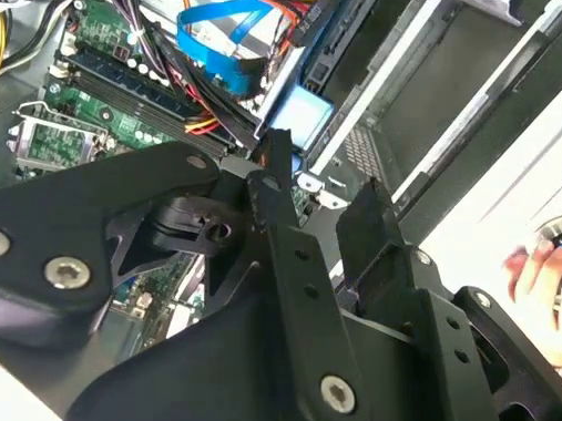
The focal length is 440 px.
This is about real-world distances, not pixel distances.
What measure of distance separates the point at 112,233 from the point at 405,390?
0.195 feet

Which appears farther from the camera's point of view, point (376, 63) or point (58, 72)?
point (58, 72)

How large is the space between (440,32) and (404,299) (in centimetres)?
28.9

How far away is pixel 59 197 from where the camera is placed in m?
0.077

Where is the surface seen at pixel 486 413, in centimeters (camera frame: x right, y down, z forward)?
(3.4, 3.4, 7.1)

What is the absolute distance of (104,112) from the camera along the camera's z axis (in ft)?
1.195

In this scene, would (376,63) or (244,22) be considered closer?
(376,63)

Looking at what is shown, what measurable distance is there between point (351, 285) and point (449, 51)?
229 mm

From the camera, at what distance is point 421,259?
117 mm

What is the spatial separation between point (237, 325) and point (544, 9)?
0.586 feet

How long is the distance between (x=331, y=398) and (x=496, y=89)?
17.3 cm

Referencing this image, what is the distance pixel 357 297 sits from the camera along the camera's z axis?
123mm

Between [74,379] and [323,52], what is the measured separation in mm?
174

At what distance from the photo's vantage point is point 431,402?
2.88 inches

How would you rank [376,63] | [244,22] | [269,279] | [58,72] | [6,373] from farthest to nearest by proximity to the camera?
[58,72] > [244,22] > [376,63] > [269,279] > [6,373]

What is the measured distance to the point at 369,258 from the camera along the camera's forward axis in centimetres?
12.3

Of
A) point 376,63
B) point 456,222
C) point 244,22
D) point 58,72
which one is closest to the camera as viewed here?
point 376,63

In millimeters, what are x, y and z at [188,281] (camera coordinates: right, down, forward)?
(-75, 59, 365)

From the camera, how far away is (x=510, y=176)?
397 mm

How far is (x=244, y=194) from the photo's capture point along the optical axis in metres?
0.111

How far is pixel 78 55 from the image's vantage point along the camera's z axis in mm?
324

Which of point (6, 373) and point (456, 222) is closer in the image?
point (6, 373)

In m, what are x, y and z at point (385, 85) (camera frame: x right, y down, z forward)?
(0.085, -0.101, 0.354)
